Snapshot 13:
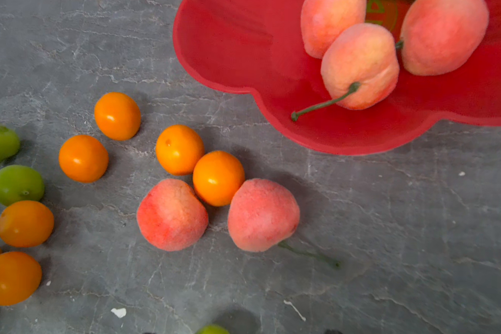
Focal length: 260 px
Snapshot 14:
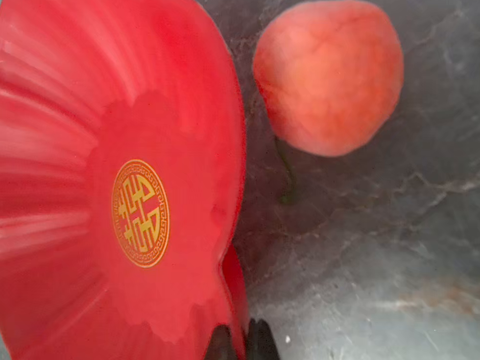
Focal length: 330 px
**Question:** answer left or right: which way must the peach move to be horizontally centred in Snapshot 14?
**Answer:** Left.

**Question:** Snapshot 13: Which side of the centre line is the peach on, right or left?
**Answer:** Left.

